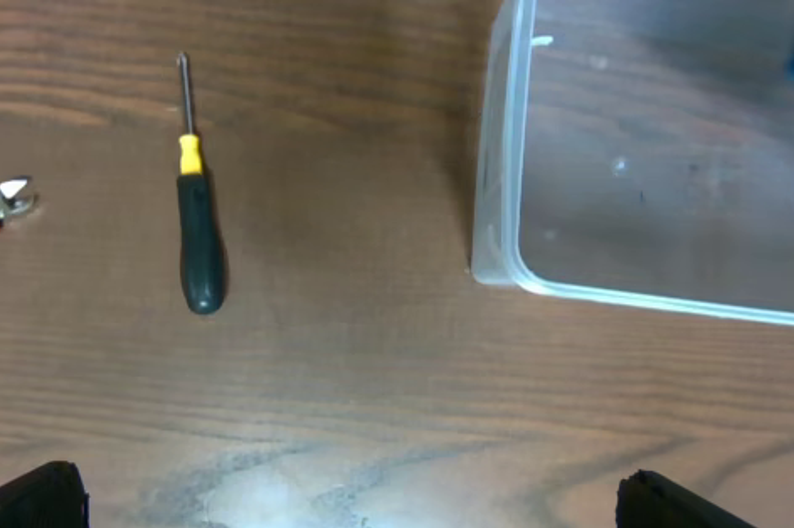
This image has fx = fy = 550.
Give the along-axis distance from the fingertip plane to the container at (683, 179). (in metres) 0.260 metres.
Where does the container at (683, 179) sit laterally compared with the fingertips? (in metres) 0.202 metres to the right.
